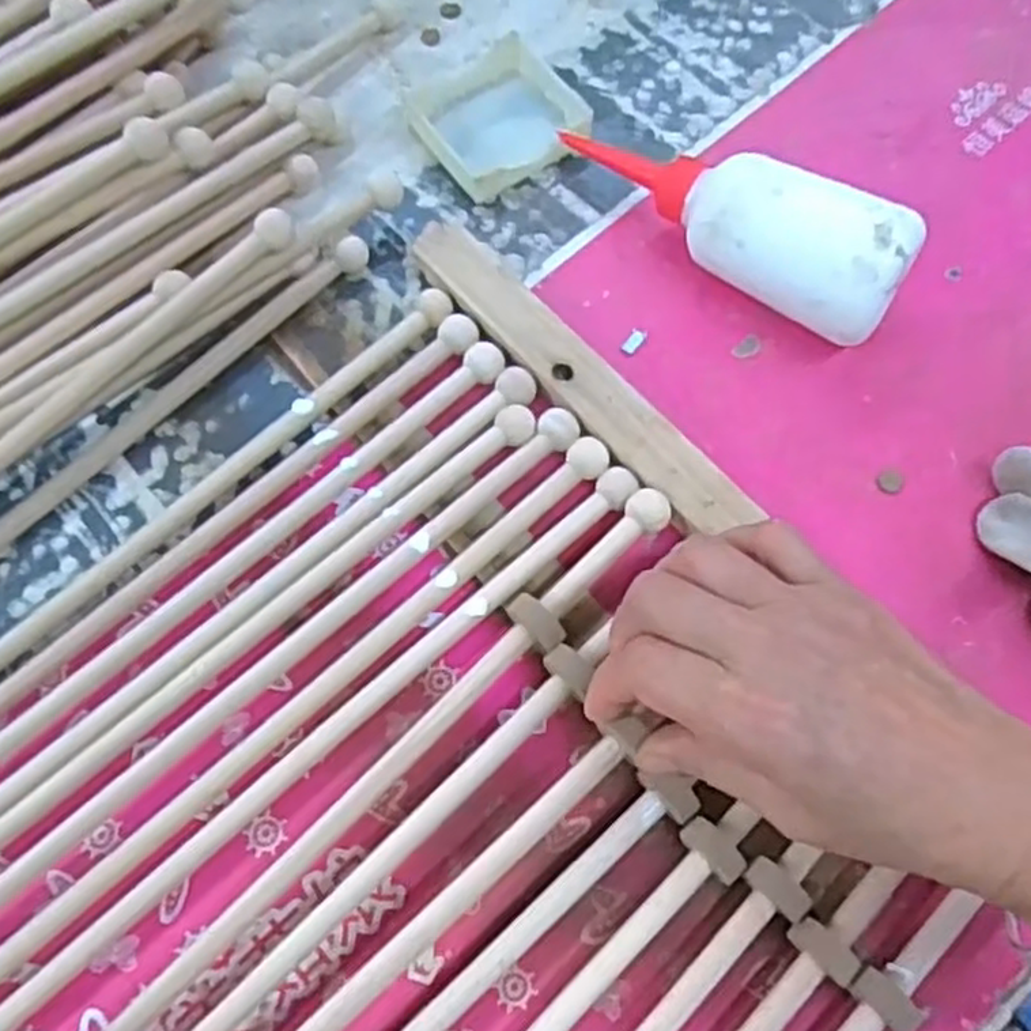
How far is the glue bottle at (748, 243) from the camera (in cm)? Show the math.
Edges: (560, 130), (887, 311)
Real span ~ 17.5 cm
Span in pixels = sqrt((887 - 560)**2 + (311 - 130)**2) = 374 px
Focal length ~ 930 px
Depth = focal length * real span / span in pixels = 930 * 17.5 / 374 = 43.5 cm
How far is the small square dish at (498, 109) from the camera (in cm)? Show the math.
Edges: (434, 157), (561, 78)
Real span ~ 7.8 cm
Span in pixels = sqrt((561 - 434)**2 + (157 - 78)**2) = 150 px
Depth = focal length * real span / span in pixels = 930 * 7.8 / 150 = 48.4 cm
